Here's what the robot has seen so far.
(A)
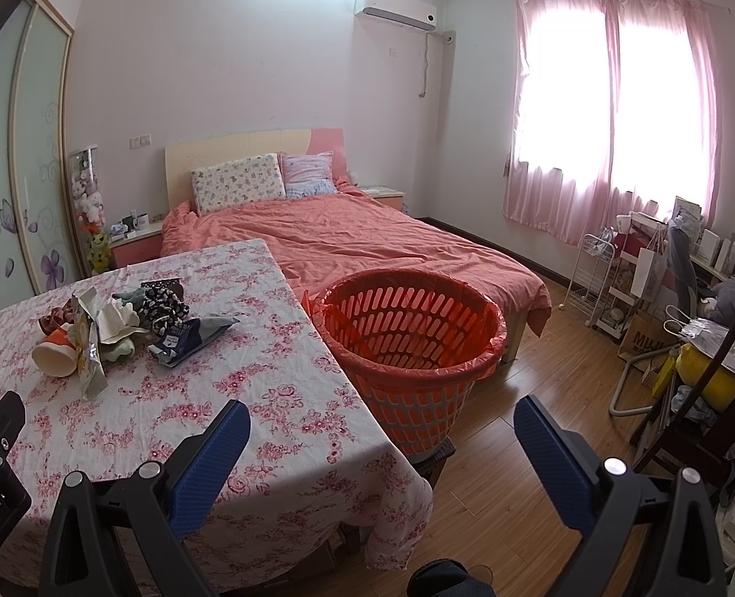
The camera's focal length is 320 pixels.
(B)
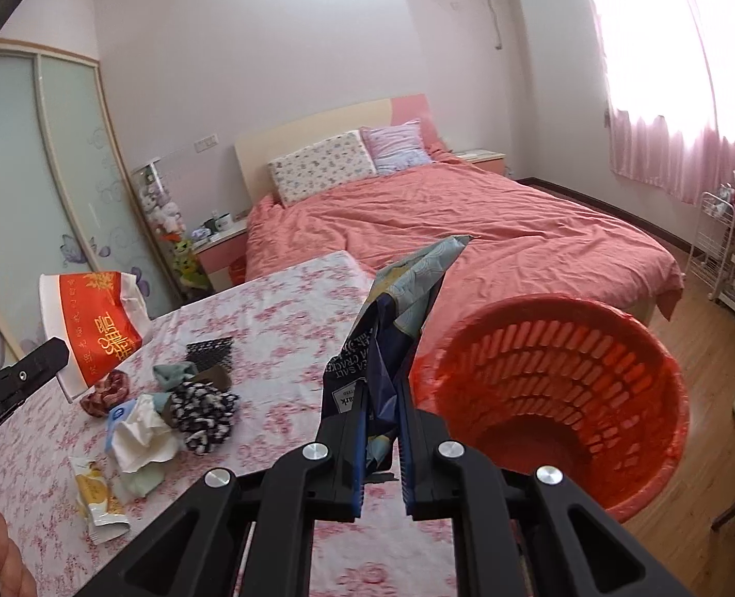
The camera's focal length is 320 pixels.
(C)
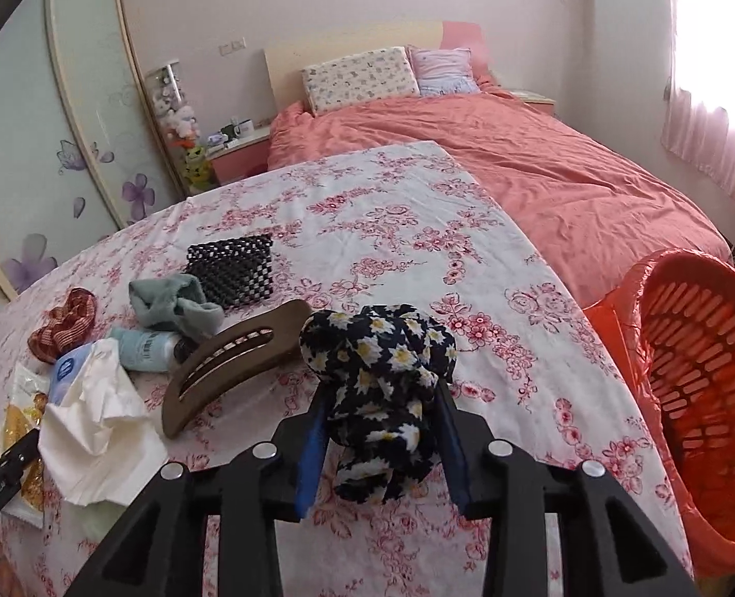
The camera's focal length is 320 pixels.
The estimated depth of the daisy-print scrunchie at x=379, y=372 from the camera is 0.3 ft.
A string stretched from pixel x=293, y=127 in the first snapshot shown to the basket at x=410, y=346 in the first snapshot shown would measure 7.9 ft.
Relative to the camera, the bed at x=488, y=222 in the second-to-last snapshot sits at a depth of 3.8 ft.
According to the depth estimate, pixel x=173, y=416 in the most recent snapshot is 0.4 ft from the camera.
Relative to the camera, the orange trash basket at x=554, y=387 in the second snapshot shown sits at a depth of 1.3 ft.
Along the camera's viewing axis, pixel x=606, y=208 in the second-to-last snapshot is 6.7 ft out.
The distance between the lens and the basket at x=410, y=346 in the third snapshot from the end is 2.0 ft.
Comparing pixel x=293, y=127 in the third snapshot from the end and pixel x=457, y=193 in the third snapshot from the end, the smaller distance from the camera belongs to pixel x=293, y=127 in the third snapshot from the end.
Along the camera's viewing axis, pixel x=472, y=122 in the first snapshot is 8.7 ft out.
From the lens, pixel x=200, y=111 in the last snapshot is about 5.6 ft away.
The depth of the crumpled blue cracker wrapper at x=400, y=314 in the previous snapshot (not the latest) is 0.4 ft.
